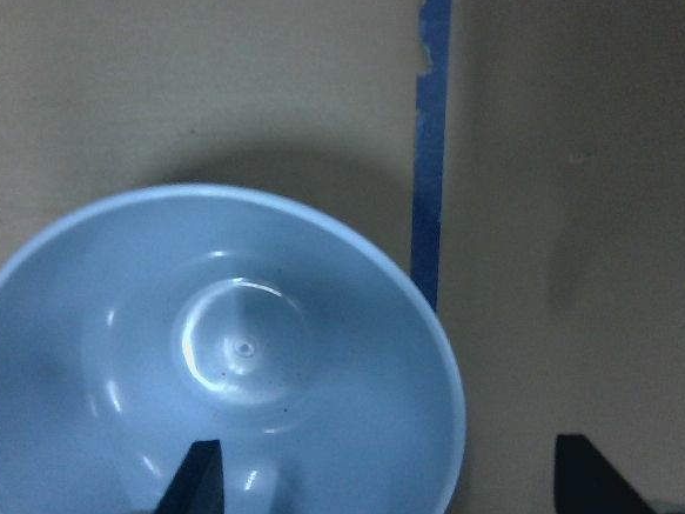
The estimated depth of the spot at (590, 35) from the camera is 16 cm.
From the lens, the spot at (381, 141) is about 17 cm away.
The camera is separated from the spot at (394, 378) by 17 cm.
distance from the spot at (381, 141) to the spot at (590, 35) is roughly 7 cm
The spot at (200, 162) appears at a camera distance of 17 cm.
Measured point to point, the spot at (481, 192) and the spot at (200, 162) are 9 cm apart.
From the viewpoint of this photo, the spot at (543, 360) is 19 cm away.
